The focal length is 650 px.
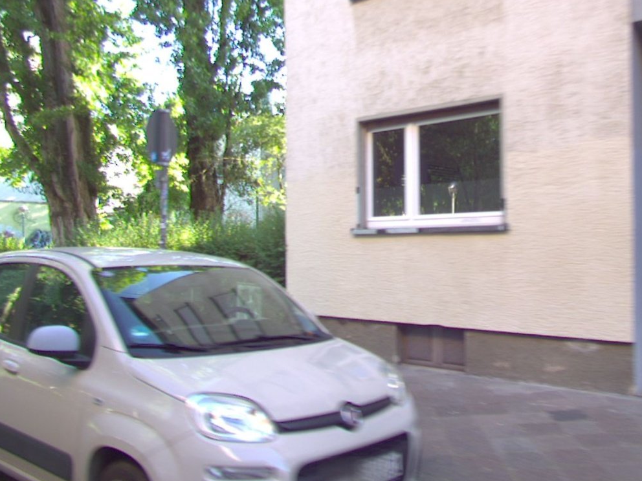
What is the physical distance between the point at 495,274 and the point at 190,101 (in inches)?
461

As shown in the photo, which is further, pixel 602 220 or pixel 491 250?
pixel 491 250

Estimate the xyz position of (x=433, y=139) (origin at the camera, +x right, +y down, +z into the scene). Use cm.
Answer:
(182, -158, 1029)

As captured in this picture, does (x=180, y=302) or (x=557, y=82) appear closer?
(x=180, y=302)

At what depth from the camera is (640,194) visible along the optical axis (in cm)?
532

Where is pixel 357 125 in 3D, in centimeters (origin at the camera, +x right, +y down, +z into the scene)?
(45, -134, 773)

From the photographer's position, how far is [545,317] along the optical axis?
5929 millimetres

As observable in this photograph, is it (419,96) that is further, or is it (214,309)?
(419,96)

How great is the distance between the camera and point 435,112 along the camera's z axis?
7.02m

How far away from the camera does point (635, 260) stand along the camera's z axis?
529 centimetres

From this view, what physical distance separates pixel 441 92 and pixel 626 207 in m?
2.35

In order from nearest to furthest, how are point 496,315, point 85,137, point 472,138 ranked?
1. point 496,315
2. point 472,138
3. point 85,137

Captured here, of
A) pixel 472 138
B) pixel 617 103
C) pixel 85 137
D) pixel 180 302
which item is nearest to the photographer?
pixel 180 302

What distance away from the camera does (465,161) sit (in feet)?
36.6

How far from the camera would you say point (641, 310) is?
529 cm

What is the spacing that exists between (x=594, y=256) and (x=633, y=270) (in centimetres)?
38

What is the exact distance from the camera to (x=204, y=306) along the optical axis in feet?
16.1

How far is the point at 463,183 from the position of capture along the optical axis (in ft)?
36.5

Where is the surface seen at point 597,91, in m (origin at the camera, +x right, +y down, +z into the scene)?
(2.48, -1.31, 5.52)

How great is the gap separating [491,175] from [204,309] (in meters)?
7.60

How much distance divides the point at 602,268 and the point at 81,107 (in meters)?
14.4

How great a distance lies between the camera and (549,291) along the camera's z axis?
19.3 ft

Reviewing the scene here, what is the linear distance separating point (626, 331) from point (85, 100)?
1218cm
